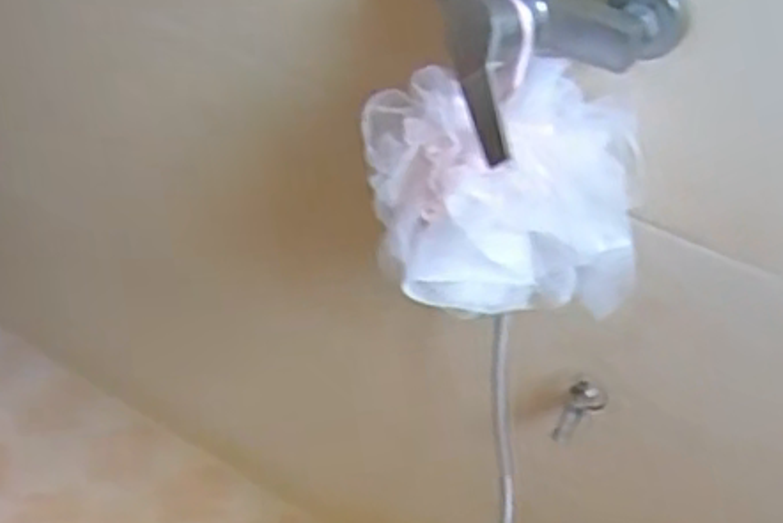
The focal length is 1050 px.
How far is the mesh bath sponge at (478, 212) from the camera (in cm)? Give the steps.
Opposite edges: (363, 153), (638, 153)
Physical span ≈ 20.6 cm
Apparent span = 638 - 363 = 275 px
Distance = focal length · physical span / apparent span = 1050 · 20.6 / 275 = 78.7 cm
